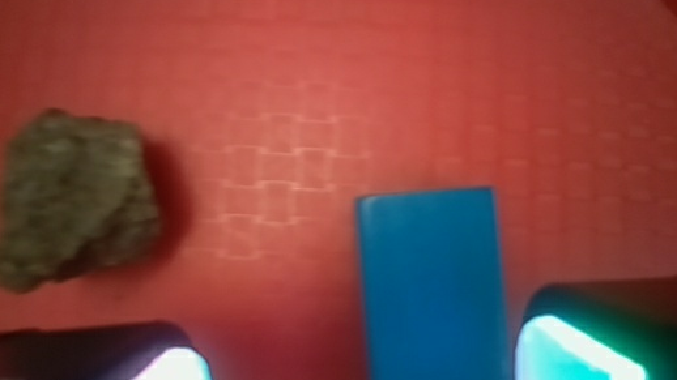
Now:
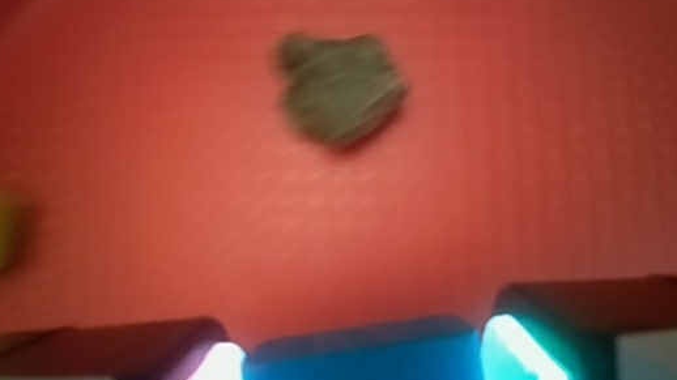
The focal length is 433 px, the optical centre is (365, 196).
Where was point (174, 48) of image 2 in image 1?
out of view
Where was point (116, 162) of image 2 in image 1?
out of view
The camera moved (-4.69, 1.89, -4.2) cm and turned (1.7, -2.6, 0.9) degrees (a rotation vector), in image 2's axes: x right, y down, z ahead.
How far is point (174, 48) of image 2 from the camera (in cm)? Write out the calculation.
Same point in image 1: out of view, so can't triangulate
Depth ≈ 14.1 cm
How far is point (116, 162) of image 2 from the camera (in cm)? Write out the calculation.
Same point in image 1: out of view, so can't triangulate
Depth ≈ 13.8 cm
